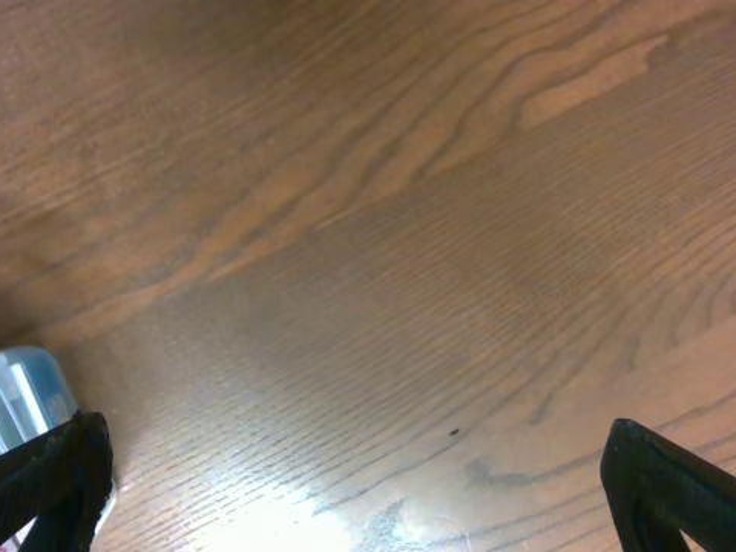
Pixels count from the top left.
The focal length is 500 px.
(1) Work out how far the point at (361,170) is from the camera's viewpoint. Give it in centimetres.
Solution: 31.2 centimetres.
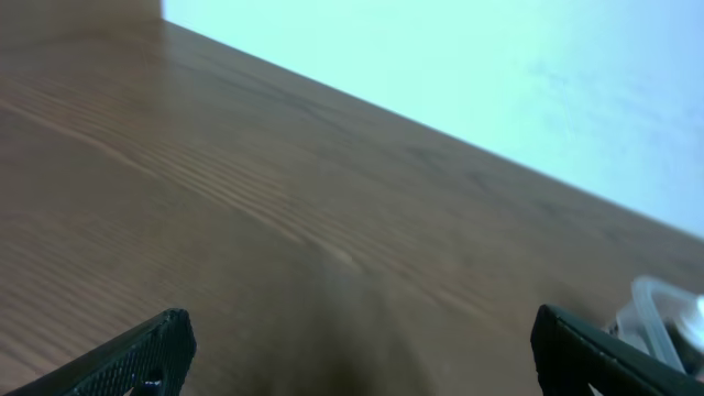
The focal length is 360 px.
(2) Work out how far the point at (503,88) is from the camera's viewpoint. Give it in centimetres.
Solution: 53.1 centimetres.
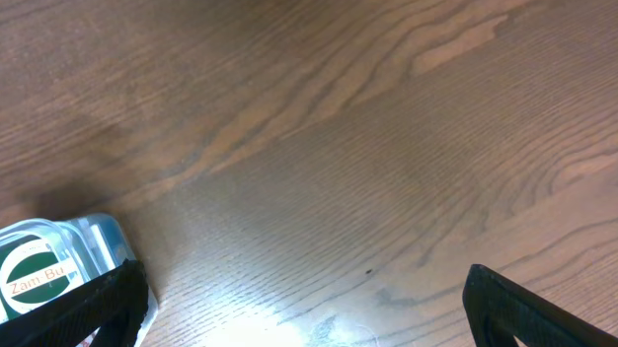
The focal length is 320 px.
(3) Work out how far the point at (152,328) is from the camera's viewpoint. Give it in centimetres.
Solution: 30.0 centimetres.
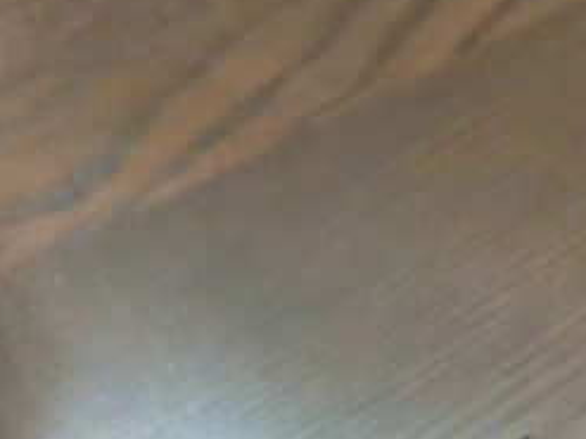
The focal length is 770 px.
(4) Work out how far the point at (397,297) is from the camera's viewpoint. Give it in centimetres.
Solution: 31.4 centimetres.
